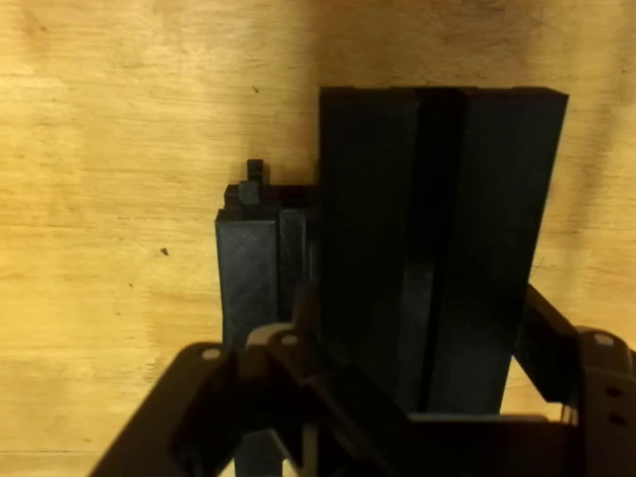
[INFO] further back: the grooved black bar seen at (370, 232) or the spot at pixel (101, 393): spot at pixel (101, 393)
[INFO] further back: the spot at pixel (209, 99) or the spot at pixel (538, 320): spot at pixel (209, 99)
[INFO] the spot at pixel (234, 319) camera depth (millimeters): 220
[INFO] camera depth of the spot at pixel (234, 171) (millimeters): 237
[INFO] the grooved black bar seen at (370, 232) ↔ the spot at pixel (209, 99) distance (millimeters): 120
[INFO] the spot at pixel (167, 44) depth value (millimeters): 213
